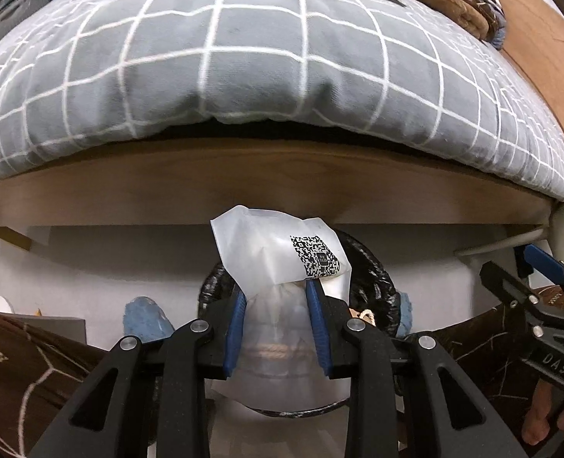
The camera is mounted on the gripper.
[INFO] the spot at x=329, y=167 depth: 0.200 meters.
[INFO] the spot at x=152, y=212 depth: 0.263 meters.
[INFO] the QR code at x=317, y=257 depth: 0.118 meters.
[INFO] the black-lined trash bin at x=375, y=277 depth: 0.330 meters.
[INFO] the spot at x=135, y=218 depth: 0.273 meters.
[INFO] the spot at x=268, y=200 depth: 0.259 meters.
